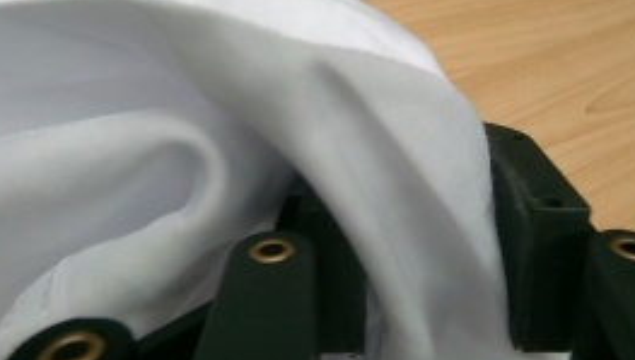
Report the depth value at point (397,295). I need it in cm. 8 cm
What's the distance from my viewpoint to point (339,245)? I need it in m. 0.08 m
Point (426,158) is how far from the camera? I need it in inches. 3 in
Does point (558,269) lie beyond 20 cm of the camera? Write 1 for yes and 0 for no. 0
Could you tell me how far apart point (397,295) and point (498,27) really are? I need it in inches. 8 in
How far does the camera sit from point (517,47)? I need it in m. 0.25 m
